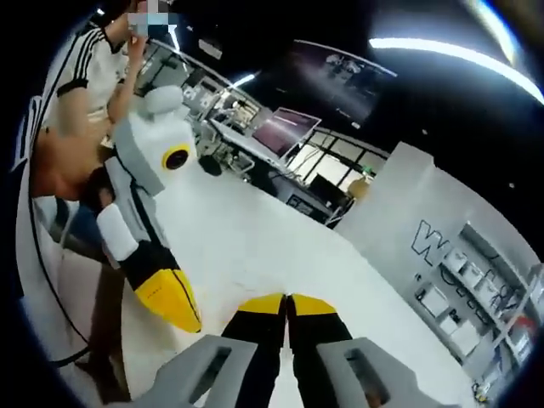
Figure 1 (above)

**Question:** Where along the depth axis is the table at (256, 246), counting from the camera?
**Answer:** I'd estimate 1.1 ft.

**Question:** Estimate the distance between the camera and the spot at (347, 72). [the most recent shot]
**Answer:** Estimated at 1.8 ft.

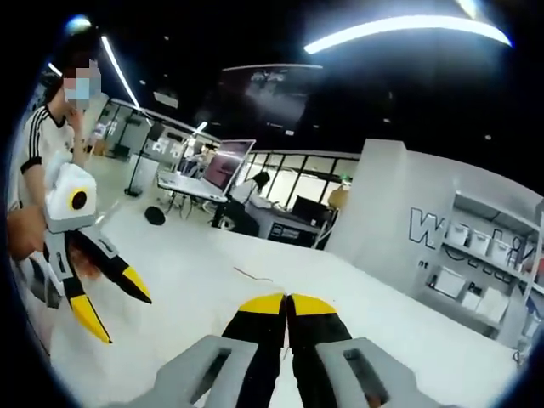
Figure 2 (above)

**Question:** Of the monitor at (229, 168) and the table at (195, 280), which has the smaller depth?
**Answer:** The table, by the look of it.

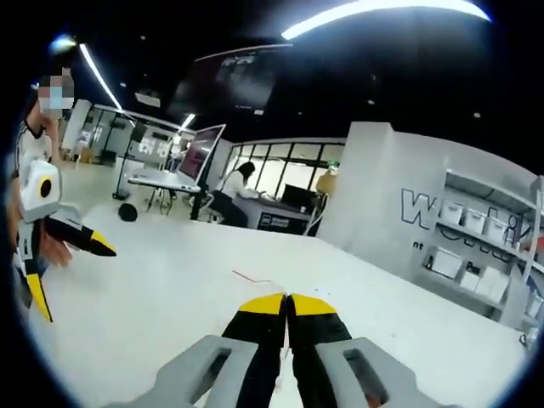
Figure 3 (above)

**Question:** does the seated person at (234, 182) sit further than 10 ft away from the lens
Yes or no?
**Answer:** No

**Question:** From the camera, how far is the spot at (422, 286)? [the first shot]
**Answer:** Estimated at 6.2 ft.

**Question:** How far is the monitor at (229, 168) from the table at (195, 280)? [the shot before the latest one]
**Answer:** That's roughly 1.5 ft.

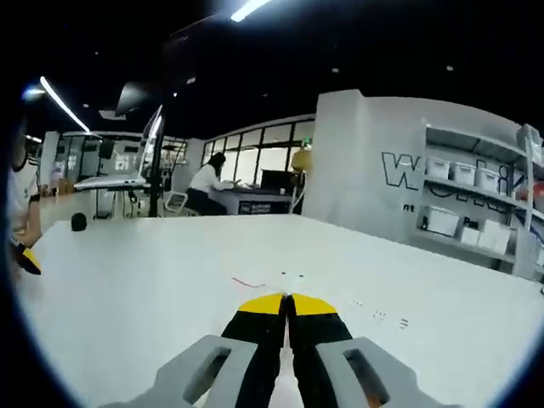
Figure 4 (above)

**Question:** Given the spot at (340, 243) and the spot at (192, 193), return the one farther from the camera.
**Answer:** The spot at (192, 193) is further.

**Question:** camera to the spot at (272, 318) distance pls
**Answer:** Somewhere near 0.3 ft.

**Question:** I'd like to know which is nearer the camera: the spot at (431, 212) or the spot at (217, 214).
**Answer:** The spot at (431, 212) is closest.

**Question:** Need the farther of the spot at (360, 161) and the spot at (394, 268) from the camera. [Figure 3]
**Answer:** The spot at (360, 161) is further.

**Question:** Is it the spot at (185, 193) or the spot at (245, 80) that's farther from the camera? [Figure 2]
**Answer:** the spot at (245, 80)

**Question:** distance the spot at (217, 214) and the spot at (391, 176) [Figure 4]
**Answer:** Best guess: 7.9 ft.

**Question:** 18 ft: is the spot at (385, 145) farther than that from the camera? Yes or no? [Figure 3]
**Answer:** No

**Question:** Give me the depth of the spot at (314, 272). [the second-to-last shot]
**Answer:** The spot at (314, 272) sits about 1.8 ft away.

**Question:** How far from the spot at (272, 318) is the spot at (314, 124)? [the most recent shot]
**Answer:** Looks like 12.4 ft.

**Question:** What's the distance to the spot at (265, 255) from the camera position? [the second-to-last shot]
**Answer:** It's 1.9 ft away.

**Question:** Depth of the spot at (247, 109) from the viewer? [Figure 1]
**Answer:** 15.7 ft or so.

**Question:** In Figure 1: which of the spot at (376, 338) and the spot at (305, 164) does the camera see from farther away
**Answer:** The spot at (305, 164) is further.

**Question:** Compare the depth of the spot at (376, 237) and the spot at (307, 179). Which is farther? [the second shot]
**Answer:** The spot at (307, 179) is more distant.

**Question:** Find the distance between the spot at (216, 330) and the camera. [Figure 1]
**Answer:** Roughly 0.4 ft from the viewpoint.

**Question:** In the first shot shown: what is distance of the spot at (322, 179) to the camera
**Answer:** It's about 12.3 ft away.

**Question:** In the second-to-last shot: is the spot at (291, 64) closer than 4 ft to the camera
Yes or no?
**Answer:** No

